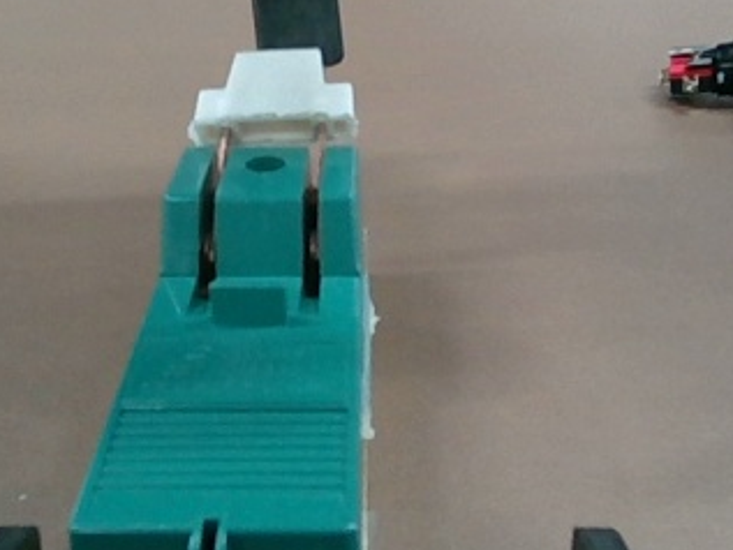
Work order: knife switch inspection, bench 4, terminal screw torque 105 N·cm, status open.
**Question:** Please tell me the depth of the load switch at (237,442) as seen from the camera. Report lengths in mm. Tell me briefly.
**Answer:** Estimated at 144mm.

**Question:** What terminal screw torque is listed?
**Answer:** The listed terminal screw torque is 105 N·cm.

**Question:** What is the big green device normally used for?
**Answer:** It is a knife switch, used to connect or disconnect an electrical circuit.

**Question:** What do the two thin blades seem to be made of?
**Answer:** They seem to be made of copper or a similar coppery metal.

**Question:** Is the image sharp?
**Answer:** No, the image is rather soft and slightly blurry.

